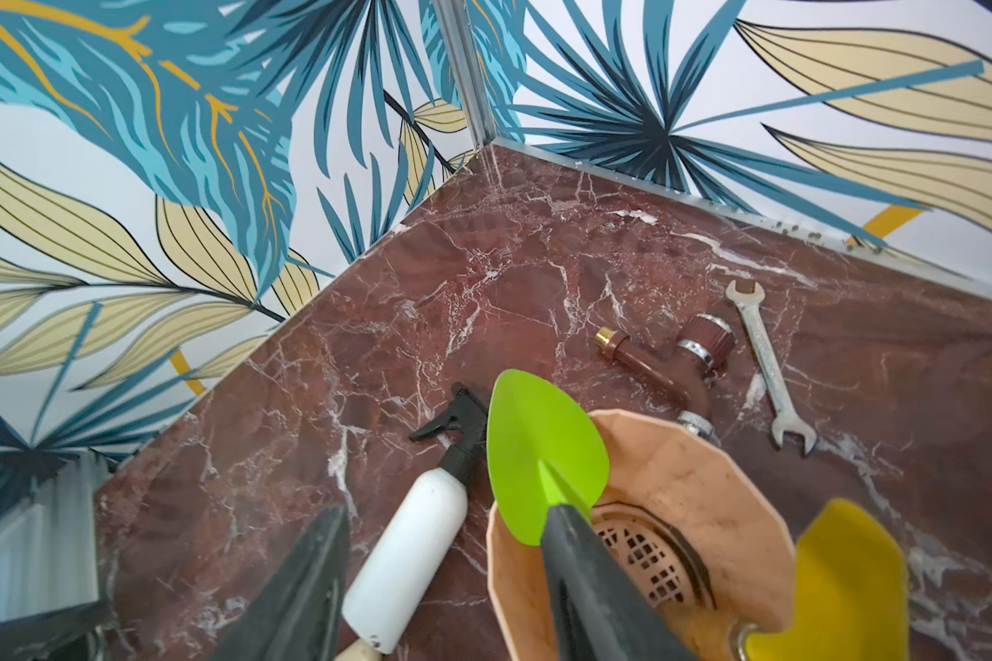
Please estimate how far the brown fitting at pixel (657, 373) lies ahead of the gripper tips along its pointing axis. (Unit: cm) Roughly is fine.
About 22 centimeters

Vertically, in the tool's frame, how far is it from the tool tip's line to the yellow scoop at pixel (841, 582), in cm? Roughly is fine.
4 centimeters down

How far must the end effector move forward until its tips are level with the silver wrench at pixel (765, 363), in cm? Roughly is fine.
About 21 centimeters

